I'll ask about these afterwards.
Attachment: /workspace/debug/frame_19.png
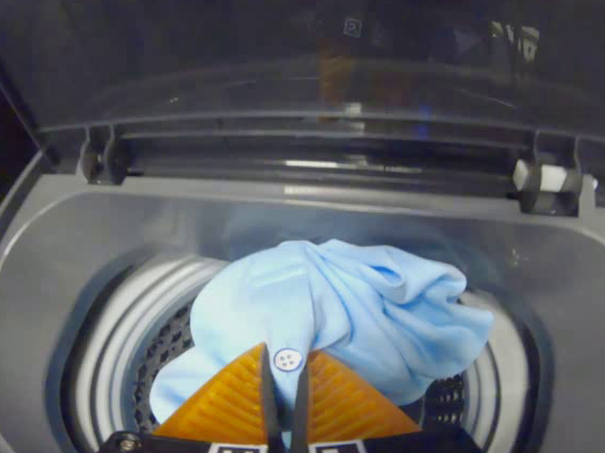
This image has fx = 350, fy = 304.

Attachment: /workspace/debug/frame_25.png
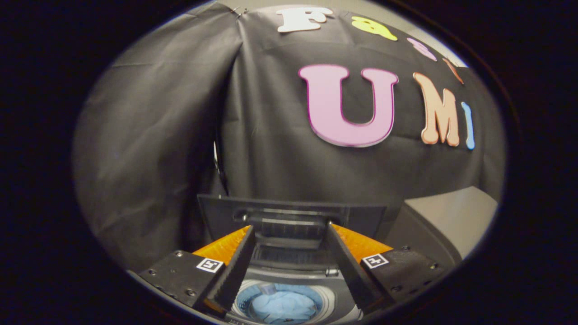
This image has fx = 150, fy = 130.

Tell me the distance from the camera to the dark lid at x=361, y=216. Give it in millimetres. 209
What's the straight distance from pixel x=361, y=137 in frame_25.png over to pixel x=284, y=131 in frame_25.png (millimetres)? 233
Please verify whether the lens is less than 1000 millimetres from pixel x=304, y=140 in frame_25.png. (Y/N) Y
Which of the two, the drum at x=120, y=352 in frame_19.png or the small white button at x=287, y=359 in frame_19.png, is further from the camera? drum
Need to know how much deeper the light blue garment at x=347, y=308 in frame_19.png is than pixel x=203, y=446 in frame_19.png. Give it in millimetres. 75
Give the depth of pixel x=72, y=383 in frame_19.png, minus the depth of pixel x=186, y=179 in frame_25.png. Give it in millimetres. -125
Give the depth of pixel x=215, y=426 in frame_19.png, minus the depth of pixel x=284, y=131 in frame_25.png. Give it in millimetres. -353
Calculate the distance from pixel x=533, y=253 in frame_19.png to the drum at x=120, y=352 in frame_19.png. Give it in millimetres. 226
